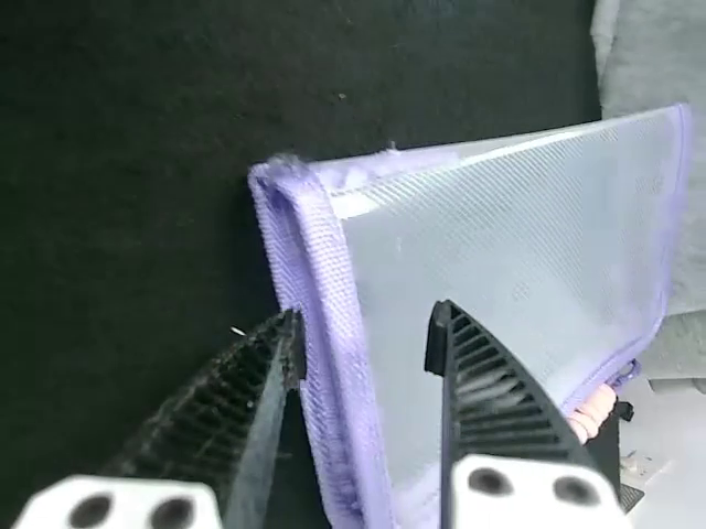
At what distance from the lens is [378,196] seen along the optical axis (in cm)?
16.1

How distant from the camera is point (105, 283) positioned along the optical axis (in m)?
0.121

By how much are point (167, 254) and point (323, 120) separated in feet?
0.214

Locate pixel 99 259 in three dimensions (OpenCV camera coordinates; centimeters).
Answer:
(-5.9, 0.0, 12.0)

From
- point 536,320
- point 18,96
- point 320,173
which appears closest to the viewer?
point 18,96

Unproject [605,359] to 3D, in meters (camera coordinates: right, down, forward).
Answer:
(0.131, 0.051, 0.254)

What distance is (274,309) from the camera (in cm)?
14.9

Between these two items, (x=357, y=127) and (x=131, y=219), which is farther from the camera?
(x=357, y=127)

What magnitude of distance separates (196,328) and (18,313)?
1.60 inches

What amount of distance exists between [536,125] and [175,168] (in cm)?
17.0

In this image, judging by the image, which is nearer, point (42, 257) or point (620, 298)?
point (42, 257)

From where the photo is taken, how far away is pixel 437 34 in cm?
19.2

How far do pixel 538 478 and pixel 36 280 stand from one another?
0.109m

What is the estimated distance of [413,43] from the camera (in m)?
0.184

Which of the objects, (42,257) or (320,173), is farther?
(320,173)

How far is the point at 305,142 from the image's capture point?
155 mm

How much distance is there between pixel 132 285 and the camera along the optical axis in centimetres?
12.5

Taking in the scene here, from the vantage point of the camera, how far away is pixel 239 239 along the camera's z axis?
142 millimetres

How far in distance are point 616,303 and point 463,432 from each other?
0.673 feet

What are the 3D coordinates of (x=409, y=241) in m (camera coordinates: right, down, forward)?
(0.021, -0.006, 0.164)

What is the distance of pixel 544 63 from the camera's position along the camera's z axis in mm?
235

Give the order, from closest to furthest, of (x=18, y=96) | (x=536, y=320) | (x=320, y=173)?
1. (x=18, y=96)
2. (x=320, y=173)
3. (x=536, y=320)

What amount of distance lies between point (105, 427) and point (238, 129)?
0.085 meters
